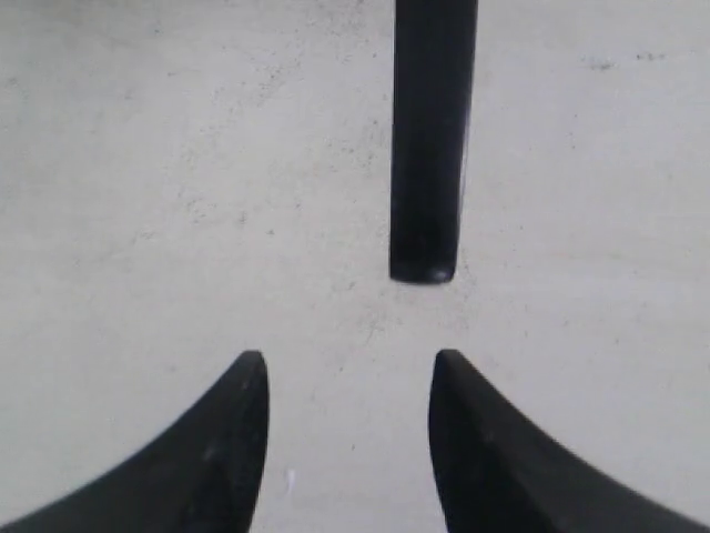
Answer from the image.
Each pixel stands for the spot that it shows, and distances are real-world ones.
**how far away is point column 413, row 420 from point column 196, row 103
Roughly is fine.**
about 6 inches

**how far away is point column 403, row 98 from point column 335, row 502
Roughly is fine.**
about 7 inches

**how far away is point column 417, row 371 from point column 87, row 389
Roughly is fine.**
about 6 inches

